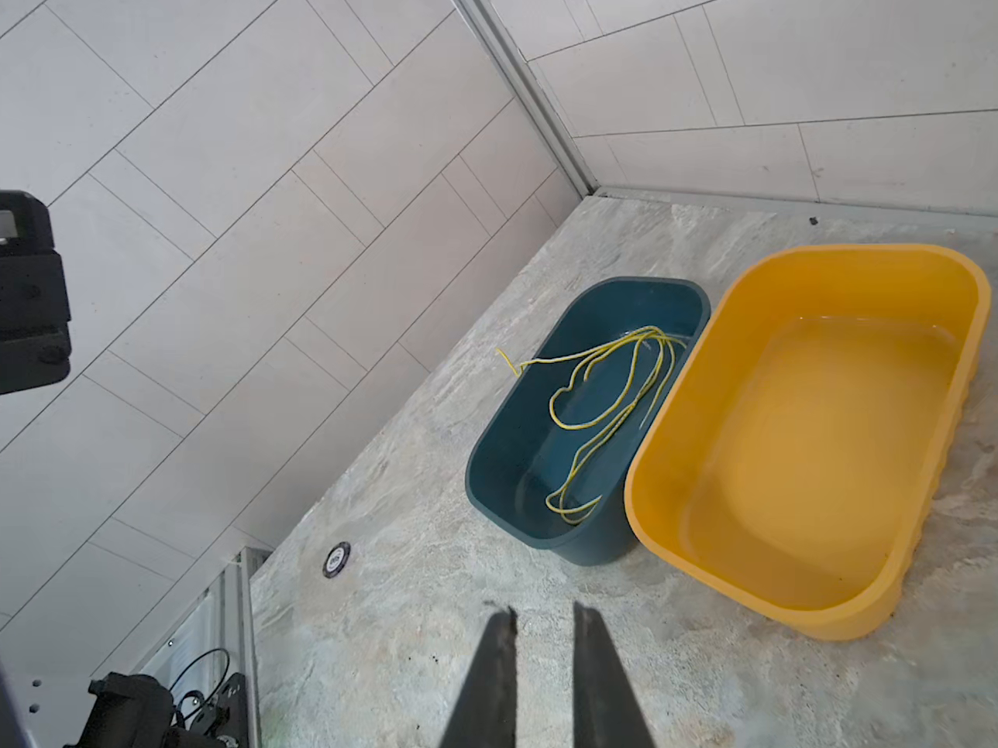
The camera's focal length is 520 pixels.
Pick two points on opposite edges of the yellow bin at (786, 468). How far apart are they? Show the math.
Real size ≈ 16.5 cm
Opposite edges: (680, 374), (943, 464)
Size in the image = √((943 − 680)² + (464 − 374)²) = 278 px
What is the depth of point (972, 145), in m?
0.395
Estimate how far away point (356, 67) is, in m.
0.679
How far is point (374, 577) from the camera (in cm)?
55.4
